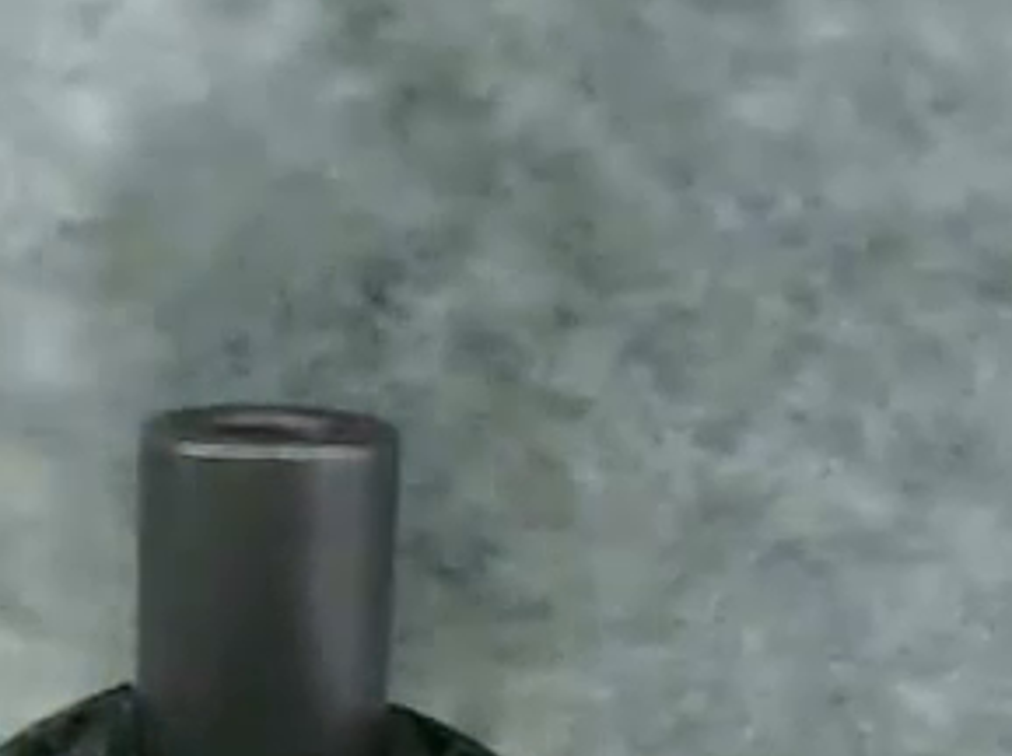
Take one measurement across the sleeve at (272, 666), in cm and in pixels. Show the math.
Real span ≈ 1.8 cm
Edges: (138, 665), (387, 668)
Span in the image = √((387 − 138)² + (668 − 665)²) = 249 px
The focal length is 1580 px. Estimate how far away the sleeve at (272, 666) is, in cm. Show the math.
Depth = focal length × real span ÷ span in the image = 1580 × 1.8 ÷ 249 = 11.4 cm
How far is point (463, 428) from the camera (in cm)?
12.3
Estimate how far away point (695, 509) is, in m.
0.12
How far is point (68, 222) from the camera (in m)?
0.12
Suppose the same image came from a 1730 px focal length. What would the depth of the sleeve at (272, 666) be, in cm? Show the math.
Depth = focal length × real span ÷ span in the image = 1730 × 1.8 ÷ 249 = 12.5 cm
